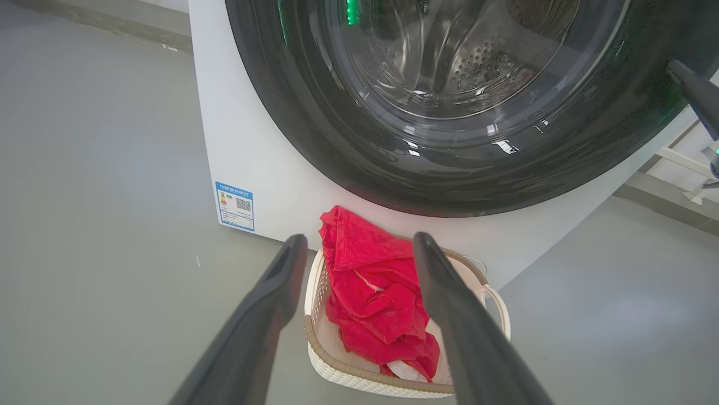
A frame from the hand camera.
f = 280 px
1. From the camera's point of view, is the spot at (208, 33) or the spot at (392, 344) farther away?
The spot at (392, 344) is the more distant one.
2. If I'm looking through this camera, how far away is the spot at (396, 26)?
About 0.295m.
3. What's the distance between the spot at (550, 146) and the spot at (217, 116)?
Close to 0.446m.
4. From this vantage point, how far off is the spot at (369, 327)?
I'd estimate 0.423m.
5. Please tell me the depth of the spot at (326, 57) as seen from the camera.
Maybe 0.304m.
